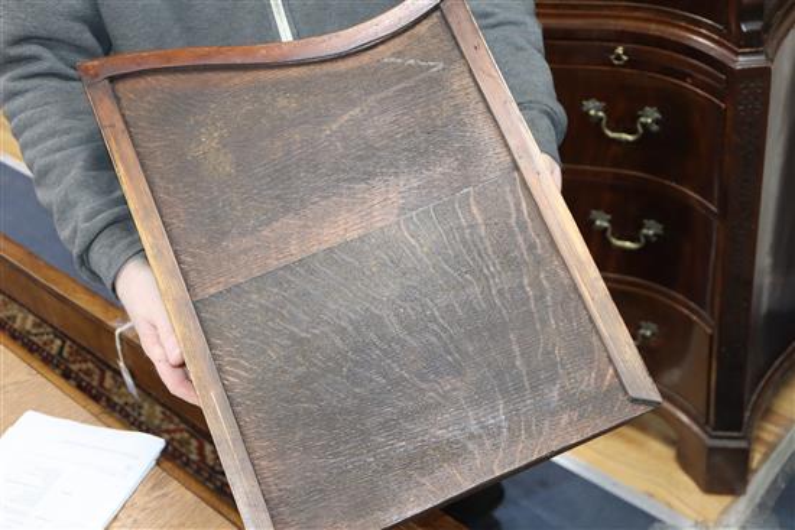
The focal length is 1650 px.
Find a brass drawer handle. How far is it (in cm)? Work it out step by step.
Pixel: (641, 124)
Edges: (583, 111), (658, 127)
Span in pixels = sqrt((658 - 583)^2 + (127 - 111)^2) = 77 px
True span: about 9.7 cm
Depth = focal length * true span / span in pixels = 1650 * 9.7 / 77 = 207.9 cm
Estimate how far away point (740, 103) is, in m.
1.942
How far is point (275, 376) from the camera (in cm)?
138.8
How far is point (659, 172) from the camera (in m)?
2.120
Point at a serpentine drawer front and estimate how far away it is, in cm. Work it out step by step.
Pixel: (638, 117)
Edges: (549, 54), (719, 166)
Span in pixels = sqrt((719 - 549)^2 + (166 - 54)^2) = 204 px
True span: about 25.8 cm
Depth = focal length * true span / span in pixels = 1650 * 25.8 / 204 = 208.7 cm
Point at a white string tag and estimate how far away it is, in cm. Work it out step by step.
Pixel: (122, 361)
Edges: (119, 327), (136, 400)
Span in pixels = sqrt((136 - 119)^2 + (400 - 327)^2) = 75 px
True span: about 8.3 cm
Depth = focal length * true span / span in pixels = 1650 * 8.3 / 75 = 182.6 cm
